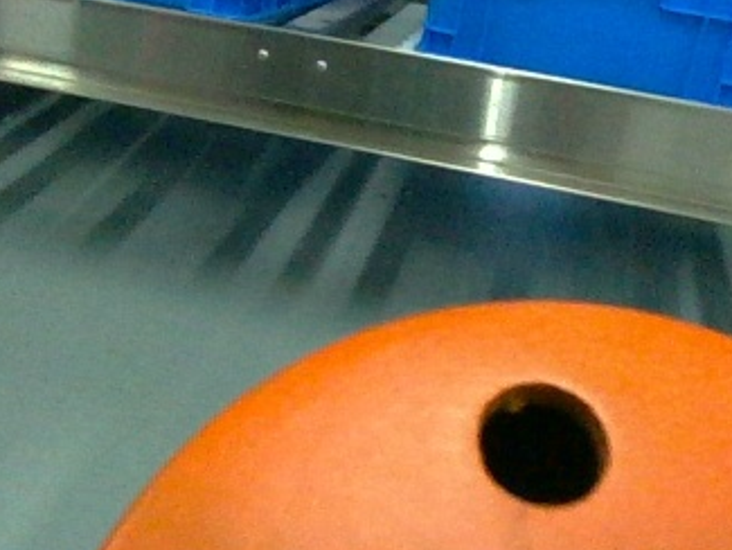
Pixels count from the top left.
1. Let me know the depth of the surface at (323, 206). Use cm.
132.5 cm.
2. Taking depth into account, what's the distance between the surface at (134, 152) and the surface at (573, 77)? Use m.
0.786 m.
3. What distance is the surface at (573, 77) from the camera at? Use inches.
34.2 in.
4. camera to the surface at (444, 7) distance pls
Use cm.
86.4 cm.
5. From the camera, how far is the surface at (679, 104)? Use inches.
31.6 in.
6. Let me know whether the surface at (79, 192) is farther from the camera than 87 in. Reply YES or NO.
NO.
